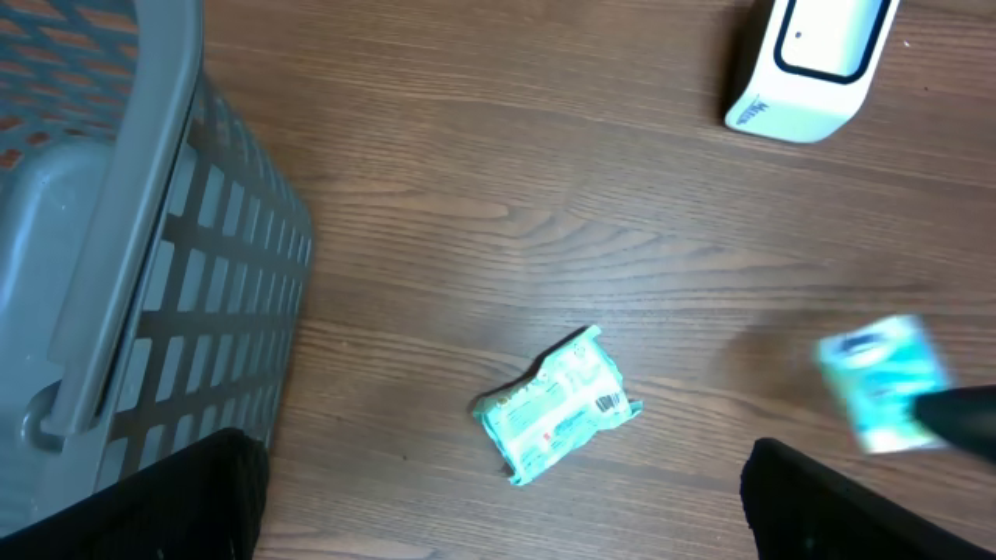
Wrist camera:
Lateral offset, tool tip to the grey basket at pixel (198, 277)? left 0.124 m
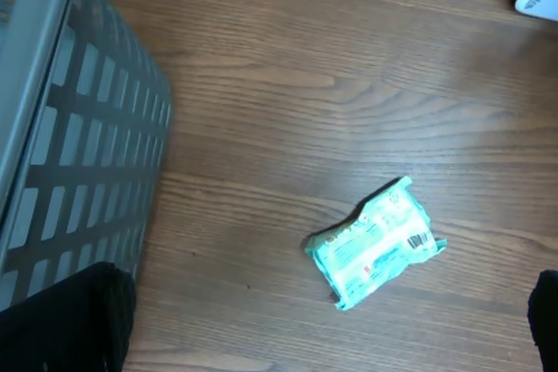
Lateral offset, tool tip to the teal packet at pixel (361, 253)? right 0.030 m
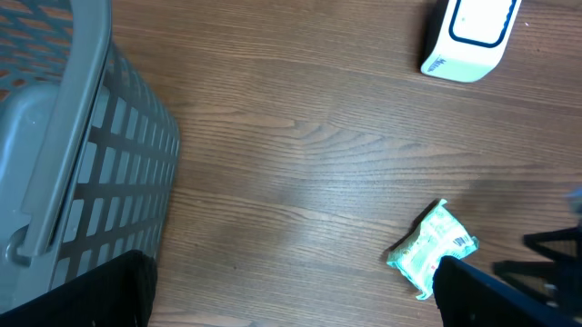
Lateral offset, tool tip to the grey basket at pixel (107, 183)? left 0.130 m
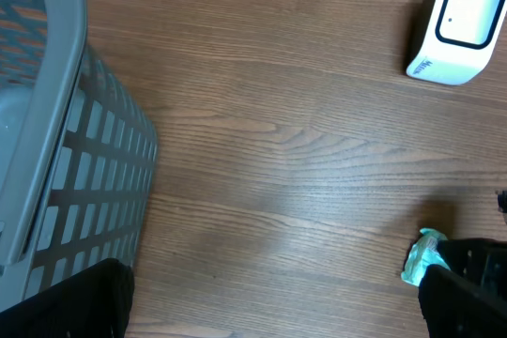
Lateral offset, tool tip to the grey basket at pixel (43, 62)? left 0.105 m
